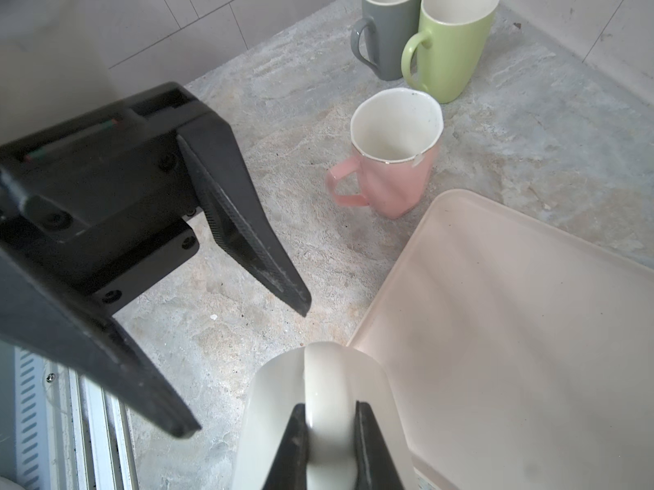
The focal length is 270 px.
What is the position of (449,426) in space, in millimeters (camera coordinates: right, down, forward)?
(120, 164, 255)

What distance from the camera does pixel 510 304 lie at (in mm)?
287

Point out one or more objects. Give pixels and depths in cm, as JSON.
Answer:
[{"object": "pink mug", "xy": [391, 170], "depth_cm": 25.9}]

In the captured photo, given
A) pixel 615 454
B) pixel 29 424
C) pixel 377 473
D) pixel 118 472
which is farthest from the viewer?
pixel 29 424

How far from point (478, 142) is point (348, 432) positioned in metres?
0.410

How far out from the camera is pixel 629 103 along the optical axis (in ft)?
1.163

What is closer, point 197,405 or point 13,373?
point 197,405

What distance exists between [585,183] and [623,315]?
0.151m

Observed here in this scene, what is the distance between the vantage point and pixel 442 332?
0.949ft

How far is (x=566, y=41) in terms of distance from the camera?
38.7 cm

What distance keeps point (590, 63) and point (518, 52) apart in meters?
0.100

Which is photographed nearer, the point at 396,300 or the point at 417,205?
the point at 396,300

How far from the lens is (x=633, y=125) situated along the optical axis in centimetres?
35.1

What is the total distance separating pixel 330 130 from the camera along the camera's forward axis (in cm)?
44.2

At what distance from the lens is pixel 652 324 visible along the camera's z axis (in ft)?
0.838

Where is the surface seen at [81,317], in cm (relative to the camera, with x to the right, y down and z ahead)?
(-7.8, 2.2, 8.9)

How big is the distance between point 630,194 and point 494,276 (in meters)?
0.189

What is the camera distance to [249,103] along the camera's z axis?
504mm
